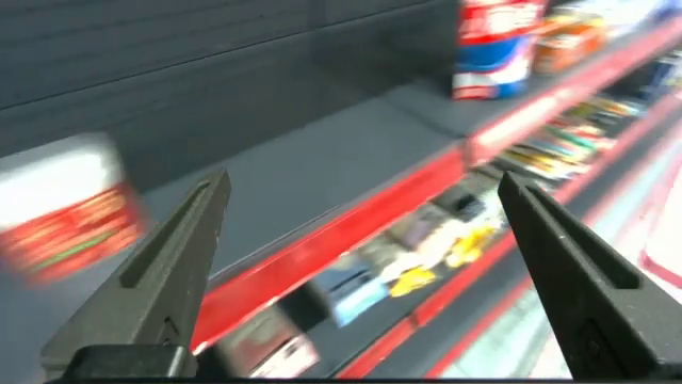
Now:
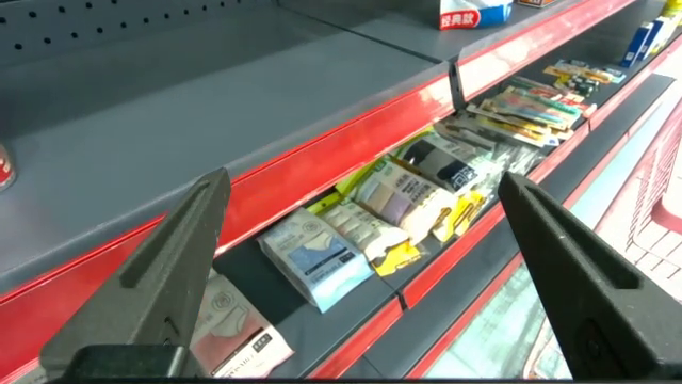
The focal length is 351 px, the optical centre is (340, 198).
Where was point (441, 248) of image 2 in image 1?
[453, 272]
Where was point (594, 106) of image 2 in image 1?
[609, 139]
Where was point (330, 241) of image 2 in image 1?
[352, 263]
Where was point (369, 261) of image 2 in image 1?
[385, 283]
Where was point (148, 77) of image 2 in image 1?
[221, 139]
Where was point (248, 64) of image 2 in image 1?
[300, 130]
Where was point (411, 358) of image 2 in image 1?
[420, 370]
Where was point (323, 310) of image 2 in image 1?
[343, 325]
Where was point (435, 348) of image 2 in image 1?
[442, 361]
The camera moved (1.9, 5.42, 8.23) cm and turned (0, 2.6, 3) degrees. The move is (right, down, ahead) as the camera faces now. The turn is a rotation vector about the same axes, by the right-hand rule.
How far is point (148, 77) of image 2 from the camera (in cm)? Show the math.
In image 1: (221, 139)
Lens distortion: small
With the camera's turn undone = (221, 139) rotated by (0, -2.6, -3) degrees = (200, 145)
Shift in y = 145 - 77 = 68 px
Pixels from centre = 145 - 198 = -53 px
Depth = (focal length * move down - pixels from centre * move ahead) / shift = (351 * 5.42 - (-53) * 8.23) / 68 = (1902.42 - (-436.19)) / 68 = 2338.61 / 68 = 34.4 cm
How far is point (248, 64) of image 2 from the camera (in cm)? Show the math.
In image 1: (300, 130)
Lens distortion: small
With the camera's turn undone = (300, 130) rotated by (0, -2.6, -3) degrees = (280, 132)
Shift in y = 132 - 64 = 68 px
Pixels from centre = 132 - 198 = -66 px
Depth = (focal length * move down - pixels from centre * move ahead) / shift = (351 * 5.42 - (-66) * 8.23) / 68 = (1902.42 - (-543.18)) / 68 = 2445.6 / 68 = 36.0 cm
